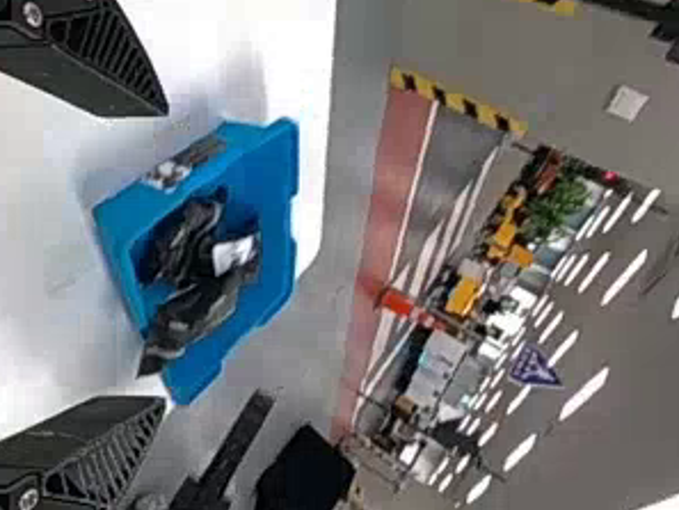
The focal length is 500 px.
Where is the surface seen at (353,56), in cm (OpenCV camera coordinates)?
(6.6, -95.4, 236.8)

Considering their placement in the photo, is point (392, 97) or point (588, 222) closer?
point (392, 97)

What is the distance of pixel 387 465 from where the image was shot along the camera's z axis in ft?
22.71

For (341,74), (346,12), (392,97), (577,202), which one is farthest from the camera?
(577,202)

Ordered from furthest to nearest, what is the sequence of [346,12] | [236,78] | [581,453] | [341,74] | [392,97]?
1. [581,453]
2. [392,97]
3. [341,74]
4. [346,12]
5. [236,78]

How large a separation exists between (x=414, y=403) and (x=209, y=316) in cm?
807.4

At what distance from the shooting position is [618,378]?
5088 mm

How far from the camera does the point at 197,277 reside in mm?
587

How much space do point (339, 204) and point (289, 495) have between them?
2893 mm

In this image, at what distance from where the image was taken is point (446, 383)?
7.89 meters

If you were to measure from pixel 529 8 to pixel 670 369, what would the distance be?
11.960ft

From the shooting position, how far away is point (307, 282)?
3.28 meters

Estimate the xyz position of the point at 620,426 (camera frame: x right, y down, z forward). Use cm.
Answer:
(264.3, 161.5, 457.3)

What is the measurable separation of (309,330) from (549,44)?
2.49 meters

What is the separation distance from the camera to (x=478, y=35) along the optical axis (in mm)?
2336

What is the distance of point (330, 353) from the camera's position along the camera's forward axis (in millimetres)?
4540

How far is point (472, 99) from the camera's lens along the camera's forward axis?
8.388 ft

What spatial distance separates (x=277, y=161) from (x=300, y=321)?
302.6 centimetres

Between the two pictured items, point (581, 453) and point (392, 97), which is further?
point (581, 453)

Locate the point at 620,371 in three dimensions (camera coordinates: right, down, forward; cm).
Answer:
(296.0, 123.1, 513.0)

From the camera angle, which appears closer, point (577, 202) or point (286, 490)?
point (286, 490)

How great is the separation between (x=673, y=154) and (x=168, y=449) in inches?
114.32

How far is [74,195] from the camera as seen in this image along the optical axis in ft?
1.38
